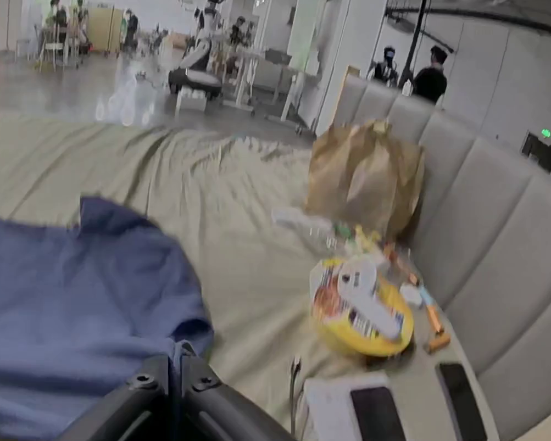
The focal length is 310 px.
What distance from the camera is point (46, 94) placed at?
9.362 ft

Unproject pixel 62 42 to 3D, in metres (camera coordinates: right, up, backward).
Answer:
(-3.823, 3.605, -4.398)

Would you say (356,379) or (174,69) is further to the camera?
(174,69)

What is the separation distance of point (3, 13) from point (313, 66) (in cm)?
629.3

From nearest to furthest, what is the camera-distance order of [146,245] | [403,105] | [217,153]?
1. [146,245]
2. [403,105]
3. [217,153]

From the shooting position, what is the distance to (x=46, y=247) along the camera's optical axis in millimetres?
388

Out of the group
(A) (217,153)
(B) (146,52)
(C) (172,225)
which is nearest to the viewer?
(C) (172,225)

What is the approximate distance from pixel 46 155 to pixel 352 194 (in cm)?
75.0

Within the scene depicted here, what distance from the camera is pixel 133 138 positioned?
33.92 inches

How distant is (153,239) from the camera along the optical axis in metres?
0.480

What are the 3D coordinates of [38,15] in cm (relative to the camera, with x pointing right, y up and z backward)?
(-459.4, 458.9, -430.4)

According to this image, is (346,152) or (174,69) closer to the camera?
(346,152)

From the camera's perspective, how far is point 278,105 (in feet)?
15.712

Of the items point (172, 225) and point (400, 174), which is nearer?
point (172, 225)

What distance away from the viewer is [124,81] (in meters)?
4.010

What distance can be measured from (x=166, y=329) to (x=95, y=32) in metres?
7.339

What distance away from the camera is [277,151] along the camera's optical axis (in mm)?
1116

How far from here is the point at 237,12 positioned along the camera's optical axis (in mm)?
5815

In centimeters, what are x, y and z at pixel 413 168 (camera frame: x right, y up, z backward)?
(31.4, 11.3, -66.6)

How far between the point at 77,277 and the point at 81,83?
174.93 inches

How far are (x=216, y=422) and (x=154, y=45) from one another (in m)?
7.265

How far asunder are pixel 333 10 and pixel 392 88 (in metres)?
3.375

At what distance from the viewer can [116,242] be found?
457 millimetres
